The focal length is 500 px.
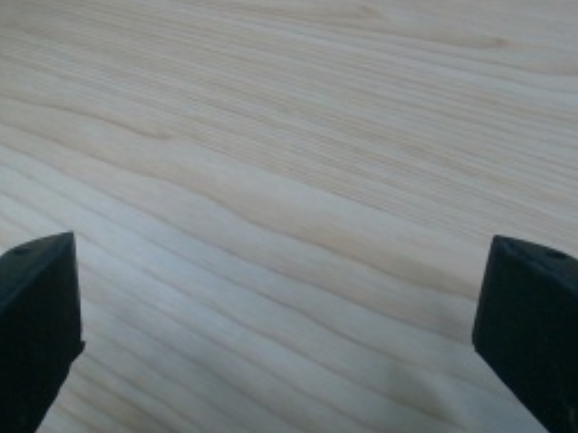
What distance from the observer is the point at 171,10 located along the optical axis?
0.201m

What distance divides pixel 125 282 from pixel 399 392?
72 millimetres

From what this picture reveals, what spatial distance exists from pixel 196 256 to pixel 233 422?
0.044 meters

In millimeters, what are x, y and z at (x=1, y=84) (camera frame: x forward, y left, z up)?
(170, 103, 48)

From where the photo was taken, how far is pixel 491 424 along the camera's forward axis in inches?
4.39

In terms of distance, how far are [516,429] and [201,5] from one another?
18.2 centimetres

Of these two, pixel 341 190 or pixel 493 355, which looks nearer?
pixel 493 355

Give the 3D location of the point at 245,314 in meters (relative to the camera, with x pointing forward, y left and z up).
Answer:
(0.123, 0.011, -0.024)

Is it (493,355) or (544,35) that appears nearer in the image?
(493,355)

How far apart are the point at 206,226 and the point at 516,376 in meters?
0.083

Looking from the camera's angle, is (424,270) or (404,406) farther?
(424,270)

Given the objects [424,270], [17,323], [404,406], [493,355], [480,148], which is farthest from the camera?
[480,148]

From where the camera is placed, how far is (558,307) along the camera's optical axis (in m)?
0.078

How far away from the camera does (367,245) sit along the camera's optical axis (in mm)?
137

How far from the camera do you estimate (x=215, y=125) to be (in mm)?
162

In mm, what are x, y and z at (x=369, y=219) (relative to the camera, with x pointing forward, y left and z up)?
(142, -22, -1)

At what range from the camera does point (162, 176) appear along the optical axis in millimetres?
148

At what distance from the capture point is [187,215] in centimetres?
14.0

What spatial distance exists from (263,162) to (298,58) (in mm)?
53

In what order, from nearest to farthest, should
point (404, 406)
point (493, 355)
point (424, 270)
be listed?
point (493, 355) → point (404, 406) → point (424, 270)

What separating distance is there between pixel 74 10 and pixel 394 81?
0.131 m

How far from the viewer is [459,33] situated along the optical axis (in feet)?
0.652

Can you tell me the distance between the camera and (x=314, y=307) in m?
0.125
